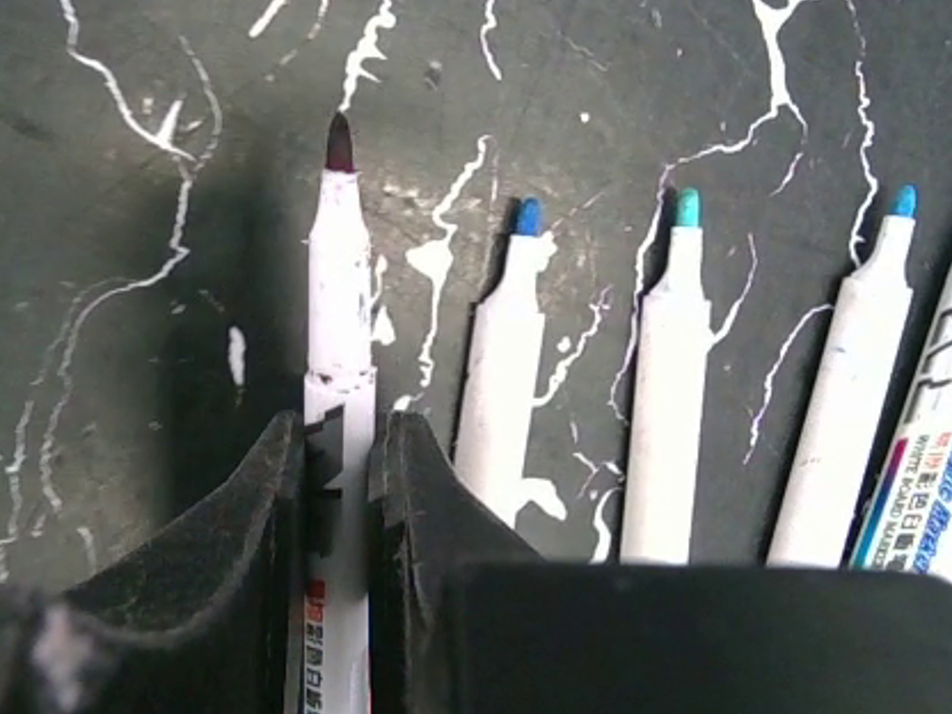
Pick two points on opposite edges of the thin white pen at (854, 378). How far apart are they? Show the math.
True span ≈ 1.3 cm
Edges: (820, 369), (886, 387)
Span in pixels = √((886 − 820)² + (387 − 369)²) = 68 px
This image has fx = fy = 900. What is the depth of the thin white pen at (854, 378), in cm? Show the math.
Depth = focal length × true span ÷ span in pixels = 900 × 1.3 ÷ 68 = 17.2 cm
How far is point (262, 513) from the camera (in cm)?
9.6
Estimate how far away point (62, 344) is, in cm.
15.7
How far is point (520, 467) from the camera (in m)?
0.167
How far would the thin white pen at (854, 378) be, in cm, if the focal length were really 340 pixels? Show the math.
Depth = focal length × true span ÷ span in pixels = 340 × 1.3 ÷ 68 = 6.5 cm
